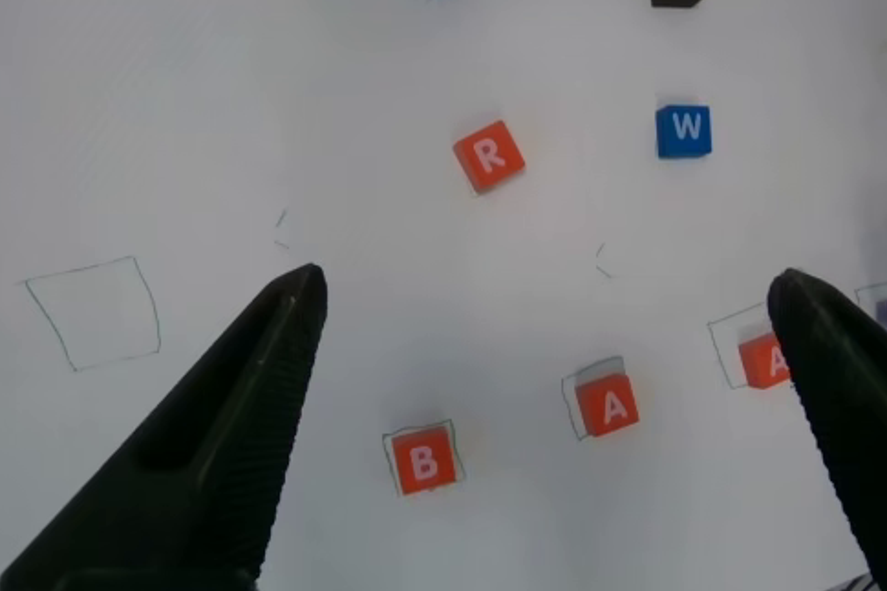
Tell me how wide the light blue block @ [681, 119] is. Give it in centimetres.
The true width of the light blue block @ [681, 119] is 3.3 cm.
